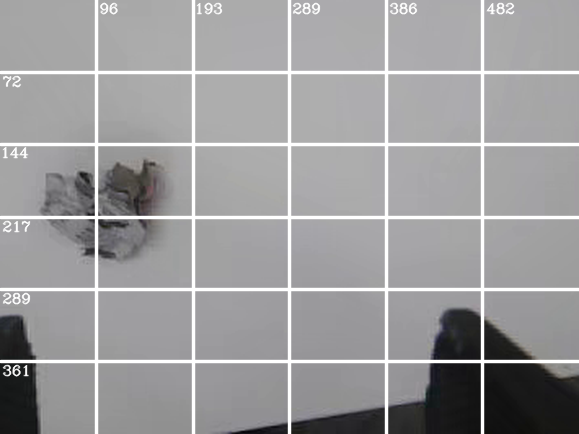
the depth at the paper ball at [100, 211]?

about 33.2 cm

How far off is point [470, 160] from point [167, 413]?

about 17.2 cm

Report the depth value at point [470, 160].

about 35.4 cm

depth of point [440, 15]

about 35.9 cm

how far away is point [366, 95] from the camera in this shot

about 35.8 cm

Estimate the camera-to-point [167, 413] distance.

about 35.1 cm

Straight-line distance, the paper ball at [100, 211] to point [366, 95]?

about 12.8 cm

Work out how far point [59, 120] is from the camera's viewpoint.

about 36.2 cm

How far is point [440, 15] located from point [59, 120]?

about 18.0 cm

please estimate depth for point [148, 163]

about 35.5 cm

